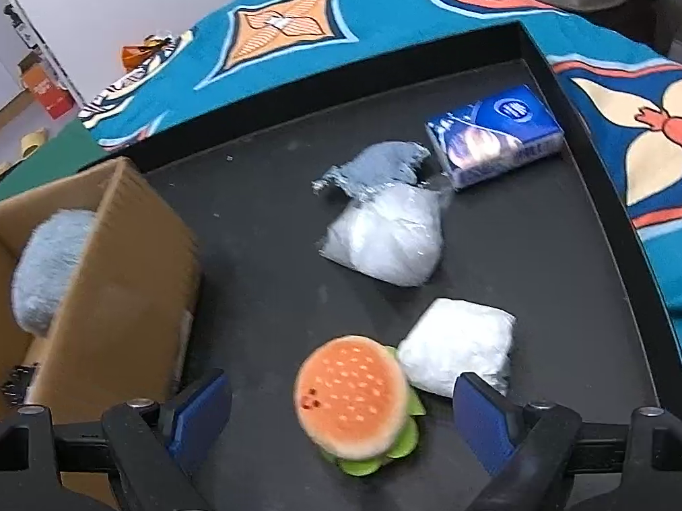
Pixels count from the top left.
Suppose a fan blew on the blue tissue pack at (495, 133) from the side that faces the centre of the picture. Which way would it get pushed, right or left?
right
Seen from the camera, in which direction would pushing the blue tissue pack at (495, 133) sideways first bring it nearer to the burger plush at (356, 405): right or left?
left
